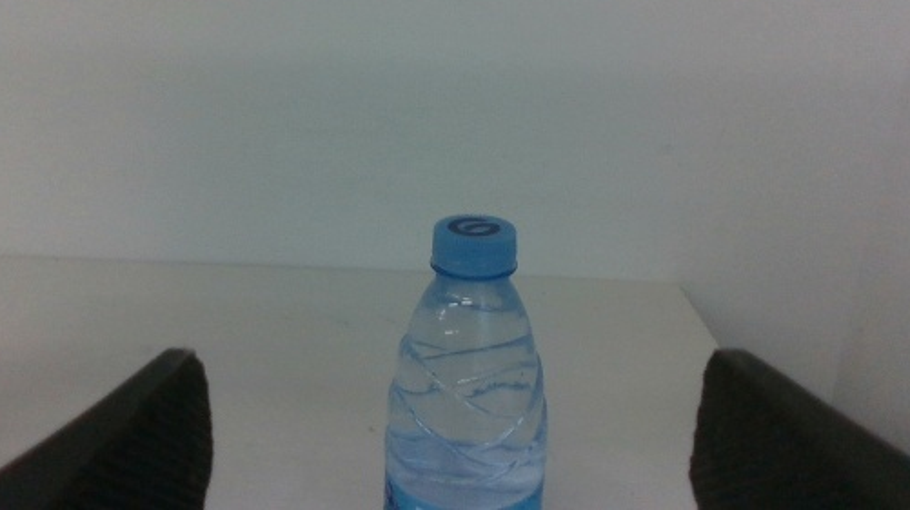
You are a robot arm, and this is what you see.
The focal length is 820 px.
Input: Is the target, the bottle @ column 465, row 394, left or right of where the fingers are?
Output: Right
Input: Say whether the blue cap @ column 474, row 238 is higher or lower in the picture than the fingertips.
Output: Higher
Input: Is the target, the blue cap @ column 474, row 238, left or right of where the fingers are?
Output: Right
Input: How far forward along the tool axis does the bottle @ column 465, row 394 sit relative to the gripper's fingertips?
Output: Around 15.4 centimeters
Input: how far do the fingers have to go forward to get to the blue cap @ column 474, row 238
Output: Around 17.4 centimeters
